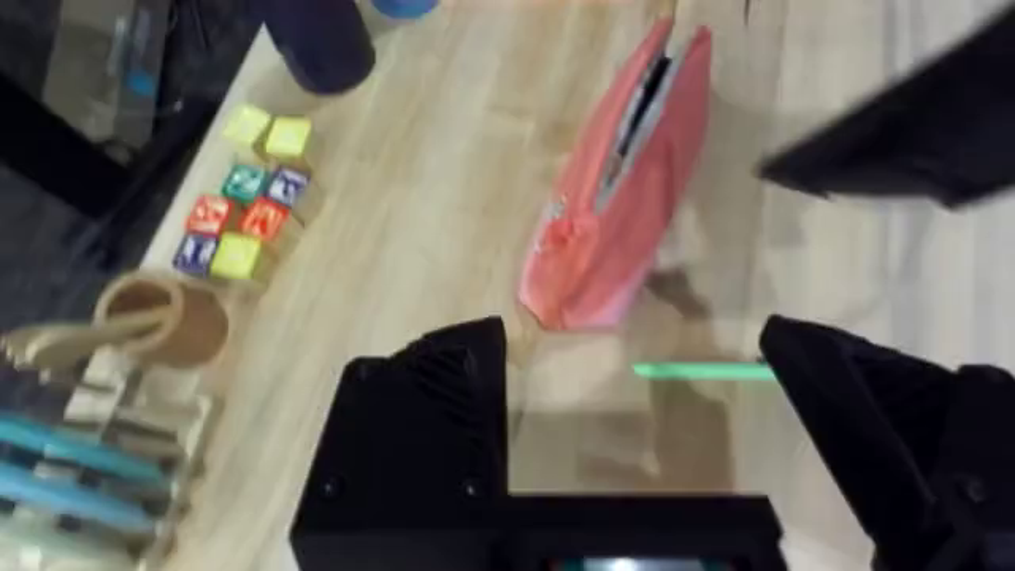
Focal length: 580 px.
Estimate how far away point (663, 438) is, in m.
0.379
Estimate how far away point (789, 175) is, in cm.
20.8
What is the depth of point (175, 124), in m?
1.519
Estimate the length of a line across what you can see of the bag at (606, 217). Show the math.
True size: about 18.5 cm
Edge pixels: (560, 328), (673, 63)
Size in the image = sqrt((673 - 560)^2 + (328 - 63)^2) = 288 px
